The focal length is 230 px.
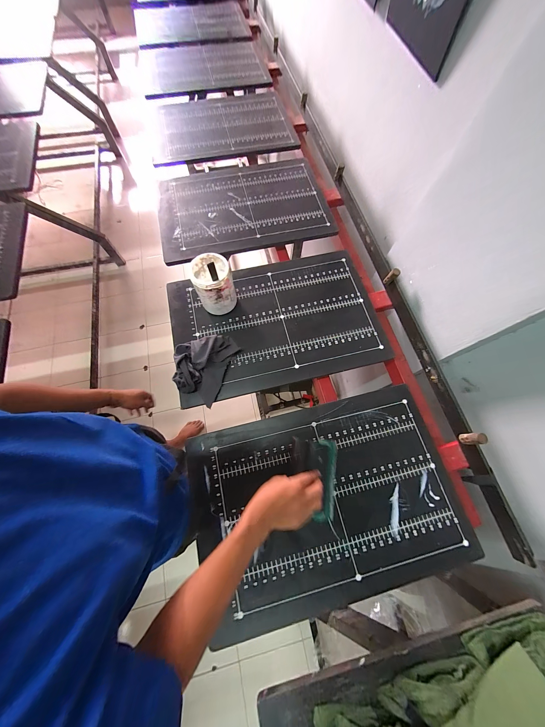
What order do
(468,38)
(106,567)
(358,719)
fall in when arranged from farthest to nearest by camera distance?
(468,38), (358,719), (106,567)

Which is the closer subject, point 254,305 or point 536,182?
point 536,182

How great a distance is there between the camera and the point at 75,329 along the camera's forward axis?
71.01 inches

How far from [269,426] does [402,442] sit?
337 millimetres

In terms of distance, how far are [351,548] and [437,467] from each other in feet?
0.915

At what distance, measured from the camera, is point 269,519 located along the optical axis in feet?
1.361

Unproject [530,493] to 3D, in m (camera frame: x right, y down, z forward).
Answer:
(0.635, 0.319, 0.566)

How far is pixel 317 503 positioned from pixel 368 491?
0.552 feet

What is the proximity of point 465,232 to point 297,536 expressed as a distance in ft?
2.603

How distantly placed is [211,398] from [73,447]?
1.052 ft

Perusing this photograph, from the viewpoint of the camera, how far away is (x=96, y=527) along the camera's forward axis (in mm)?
254

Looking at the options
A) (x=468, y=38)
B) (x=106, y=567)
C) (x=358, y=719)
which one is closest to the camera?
(x=106, y=567)

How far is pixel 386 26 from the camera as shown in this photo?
0.690 meters

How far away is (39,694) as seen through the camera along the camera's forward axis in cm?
14.9

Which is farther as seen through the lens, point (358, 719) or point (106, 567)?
point (358, 719)

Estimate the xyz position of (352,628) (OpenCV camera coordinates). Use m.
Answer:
(0.243, 0.807, 0.702)

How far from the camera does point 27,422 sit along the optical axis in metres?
0.264

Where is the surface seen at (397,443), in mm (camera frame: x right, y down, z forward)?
(312, 200, 577)

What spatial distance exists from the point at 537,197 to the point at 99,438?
854 millimetres

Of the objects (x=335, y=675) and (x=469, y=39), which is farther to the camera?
(x=469, y=39)

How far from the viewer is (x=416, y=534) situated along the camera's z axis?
51.5cm

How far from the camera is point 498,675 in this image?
38.4 centimetres

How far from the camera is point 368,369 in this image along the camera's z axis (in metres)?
1.215
